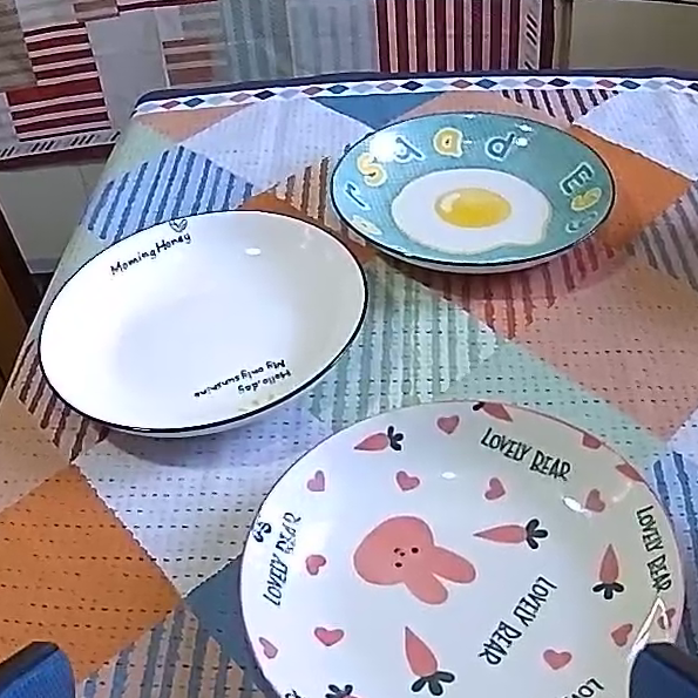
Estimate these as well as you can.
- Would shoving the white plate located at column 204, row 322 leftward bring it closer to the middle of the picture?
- no
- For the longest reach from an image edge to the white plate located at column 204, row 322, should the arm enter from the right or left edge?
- right
